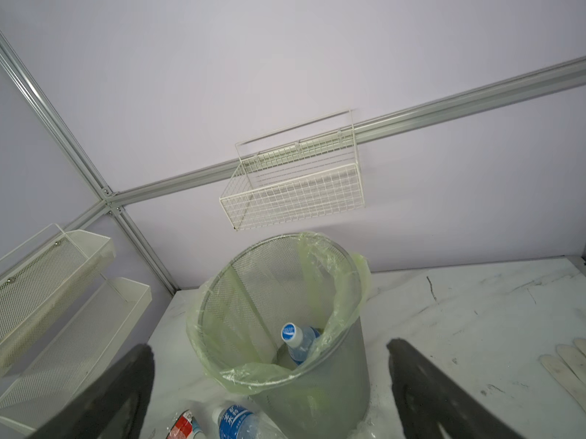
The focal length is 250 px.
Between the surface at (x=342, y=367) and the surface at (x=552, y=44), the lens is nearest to the surface at (x=342, y=367).
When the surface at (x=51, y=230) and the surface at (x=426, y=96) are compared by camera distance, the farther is the surface at (x=51, y=230).
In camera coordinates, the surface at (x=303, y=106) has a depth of 51.3 centimetres.
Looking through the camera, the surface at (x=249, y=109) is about 52.9 centimetres away.
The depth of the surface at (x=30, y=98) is 55.6 centimetres.
